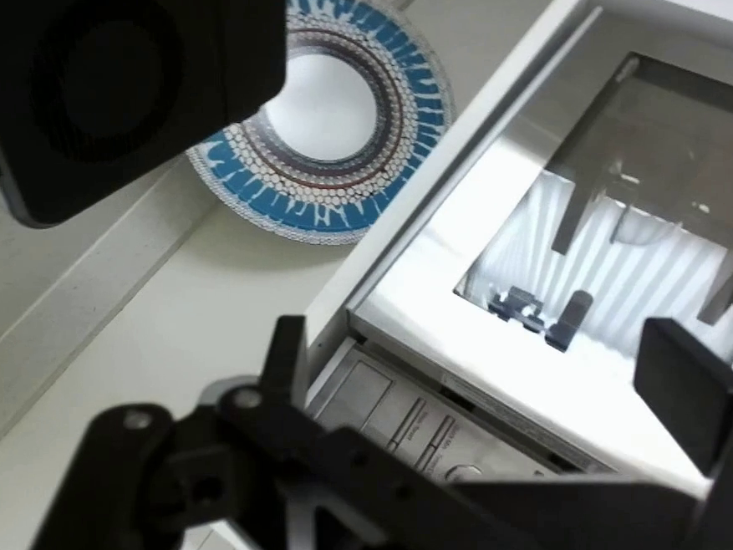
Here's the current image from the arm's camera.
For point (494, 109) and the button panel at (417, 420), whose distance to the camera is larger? Point (494, 109).
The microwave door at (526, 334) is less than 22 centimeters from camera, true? Nope.
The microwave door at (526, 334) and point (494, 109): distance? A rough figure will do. 21 centimeters.
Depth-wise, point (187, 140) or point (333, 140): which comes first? Point (187, 140).
